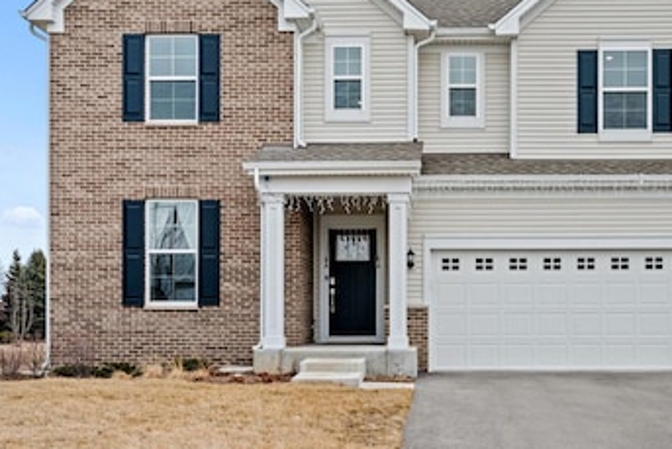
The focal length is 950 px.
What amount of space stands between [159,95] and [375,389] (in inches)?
271

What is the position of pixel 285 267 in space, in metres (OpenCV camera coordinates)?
(-0.89, 0.75, 17.04)

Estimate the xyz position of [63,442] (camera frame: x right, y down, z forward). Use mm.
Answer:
(-2800, 2241, 10308)

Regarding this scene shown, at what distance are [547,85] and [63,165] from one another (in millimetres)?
9101

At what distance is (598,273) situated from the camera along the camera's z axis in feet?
55.7

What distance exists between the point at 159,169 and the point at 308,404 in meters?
6.55

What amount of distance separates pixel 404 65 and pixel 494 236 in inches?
145

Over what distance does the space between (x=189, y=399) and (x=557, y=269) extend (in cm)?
728

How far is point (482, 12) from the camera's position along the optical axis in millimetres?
18817

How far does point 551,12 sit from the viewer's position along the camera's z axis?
700 inches

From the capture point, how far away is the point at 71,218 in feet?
58.1

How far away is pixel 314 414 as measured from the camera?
1193cm

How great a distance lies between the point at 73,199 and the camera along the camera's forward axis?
17741mm

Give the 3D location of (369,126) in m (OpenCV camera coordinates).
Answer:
(0.63, -1.85, 17.87)

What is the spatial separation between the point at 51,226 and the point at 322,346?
5.34m

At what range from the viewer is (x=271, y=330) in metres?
16.7

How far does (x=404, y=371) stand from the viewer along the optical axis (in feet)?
53.2

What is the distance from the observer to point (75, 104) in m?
17.7
